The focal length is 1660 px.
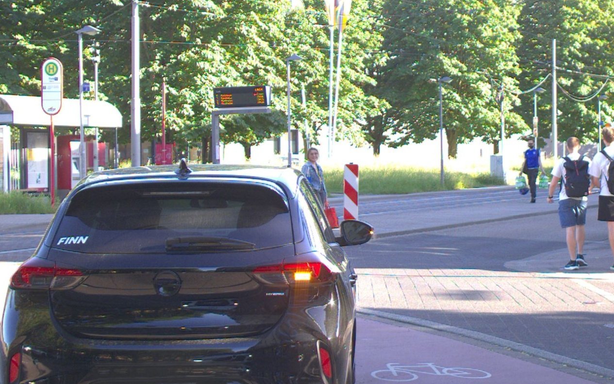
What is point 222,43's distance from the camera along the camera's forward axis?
220 ft

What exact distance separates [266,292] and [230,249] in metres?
0.27

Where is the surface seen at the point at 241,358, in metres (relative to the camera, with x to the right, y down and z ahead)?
(-0.29, 0.73, 7.40)

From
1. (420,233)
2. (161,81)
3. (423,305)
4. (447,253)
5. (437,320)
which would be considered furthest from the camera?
(161,81)

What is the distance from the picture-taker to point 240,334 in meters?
7.38

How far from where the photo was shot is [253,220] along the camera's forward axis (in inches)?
304

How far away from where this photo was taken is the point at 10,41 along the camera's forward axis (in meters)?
61.5

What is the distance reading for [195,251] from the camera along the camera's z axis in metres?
7.38

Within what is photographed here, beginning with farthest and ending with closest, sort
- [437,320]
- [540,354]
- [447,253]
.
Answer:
[447,253] > [437,320] > [540,354]

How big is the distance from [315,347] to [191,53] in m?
54.1

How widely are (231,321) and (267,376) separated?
0.99ft

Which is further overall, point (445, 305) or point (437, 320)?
point (445, 305)

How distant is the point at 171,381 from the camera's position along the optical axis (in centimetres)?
733

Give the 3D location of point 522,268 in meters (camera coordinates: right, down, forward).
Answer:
(2.86, 1.00, 22.04)

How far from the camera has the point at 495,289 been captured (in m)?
18.3

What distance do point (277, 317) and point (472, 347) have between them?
18.6 feet

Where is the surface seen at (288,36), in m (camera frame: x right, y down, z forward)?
(-0.74, -6.25, 67.39)

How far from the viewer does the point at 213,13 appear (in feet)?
192

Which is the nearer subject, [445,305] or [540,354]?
[540,354]

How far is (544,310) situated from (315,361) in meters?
8.73

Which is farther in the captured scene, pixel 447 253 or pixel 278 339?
pixel 447 253

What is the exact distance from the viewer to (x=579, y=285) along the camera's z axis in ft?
63.3

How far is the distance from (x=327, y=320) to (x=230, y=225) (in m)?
0.65
